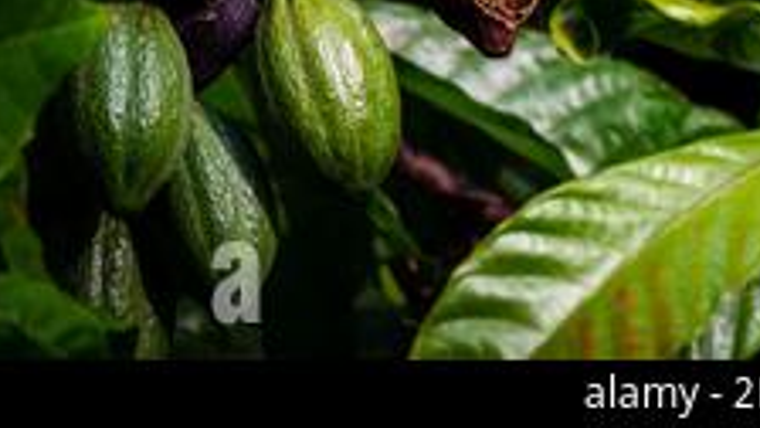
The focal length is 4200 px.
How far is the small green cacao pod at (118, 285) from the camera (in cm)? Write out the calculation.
Endpoints: (101, 211), (153, 359)
Real size: about 8.8 cm
Size in the image = sqrt((153 - 101)^2 + (359 - 211)^2) = 157 px
Depth = focal length * real size / size in the image = 4200 * 8.8 / 157 = 235.4 cm
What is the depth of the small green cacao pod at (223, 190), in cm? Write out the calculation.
Endpoints: (195, 105), (263, 278)
Real size: about 10.4 cm
Size in the image = sqrt((263 - 195)^2 + (278 - 105)^2) = 186 px
Depth = focal length * real size / size in the image = 4200 * 10.4 / 186 = 234.8 cm
